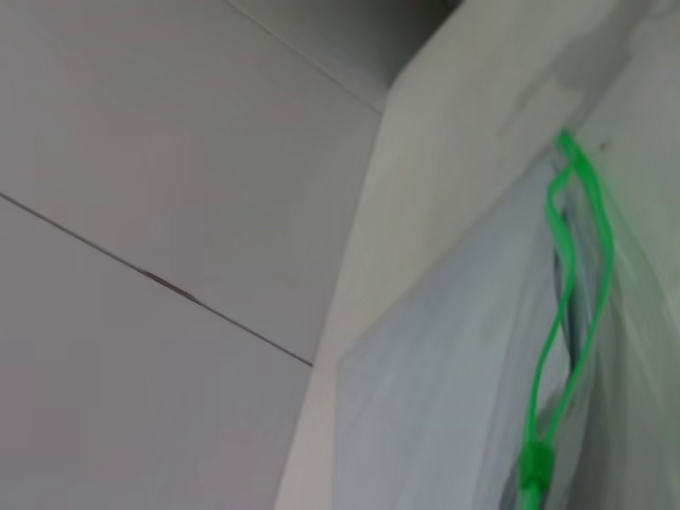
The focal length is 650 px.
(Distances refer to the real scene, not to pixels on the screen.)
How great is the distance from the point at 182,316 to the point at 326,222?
0.211 metres

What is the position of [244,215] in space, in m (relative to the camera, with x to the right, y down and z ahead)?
(-0.086, -0.042, 0.633)

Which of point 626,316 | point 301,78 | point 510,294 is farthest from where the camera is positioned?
point 301,78

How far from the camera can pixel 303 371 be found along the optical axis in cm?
57.2

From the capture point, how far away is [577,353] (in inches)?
11.27

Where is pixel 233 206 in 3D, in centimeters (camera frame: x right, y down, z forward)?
(-9.7, -5.0, 63.0)

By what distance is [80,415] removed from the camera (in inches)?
18.03

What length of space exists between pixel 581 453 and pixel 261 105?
1.851 ft

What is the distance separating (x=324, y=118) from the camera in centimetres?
78.8

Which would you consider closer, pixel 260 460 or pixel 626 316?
pixel 626 316

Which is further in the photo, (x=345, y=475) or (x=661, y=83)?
(x=345, y=475)

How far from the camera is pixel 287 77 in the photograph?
2.584 ft

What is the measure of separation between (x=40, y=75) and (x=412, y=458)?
18.44 inches

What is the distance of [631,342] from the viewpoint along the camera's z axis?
10.42 inches

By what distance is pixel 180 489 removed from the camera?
471mm

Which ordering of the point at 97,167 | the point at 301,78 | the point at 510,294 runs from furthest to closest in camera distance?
the point at 301,78 > the point at 97,167 > the point at 510,294

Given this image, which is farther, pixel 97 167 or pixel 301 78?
pixel 301 78

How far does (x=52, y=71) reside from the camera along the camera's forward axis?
59.6 centimetres

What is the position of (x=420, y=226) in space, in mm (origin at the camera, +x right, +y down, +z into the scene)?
(70, -25, 515)

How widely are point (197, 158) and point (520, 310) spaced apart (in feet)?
1.307

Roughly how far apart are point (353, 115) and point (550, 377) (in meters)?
0.588

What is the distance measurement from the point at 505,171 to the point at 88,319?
0.323m

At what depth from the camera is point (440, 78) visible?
2.175 feet
